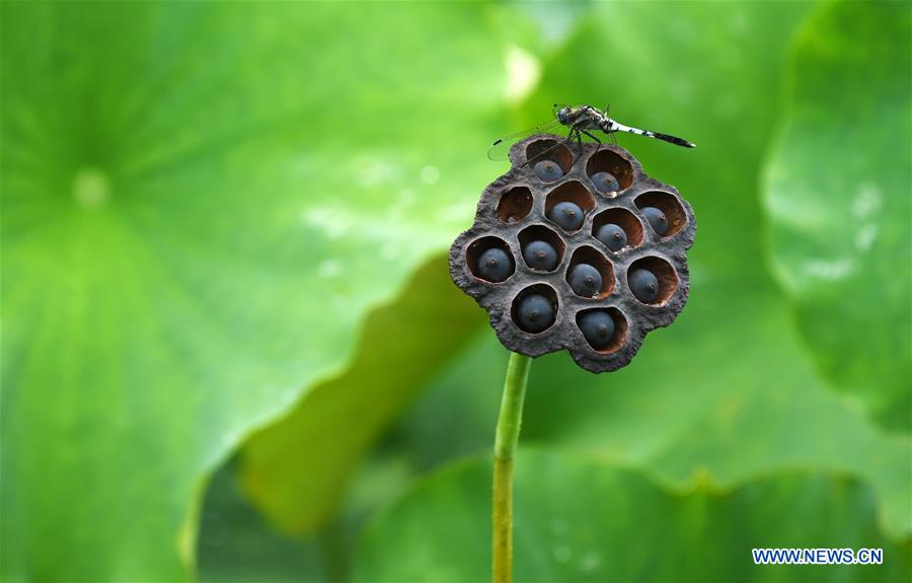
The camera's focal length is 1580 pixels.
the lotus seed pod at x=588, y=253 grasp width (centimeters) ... 6.9
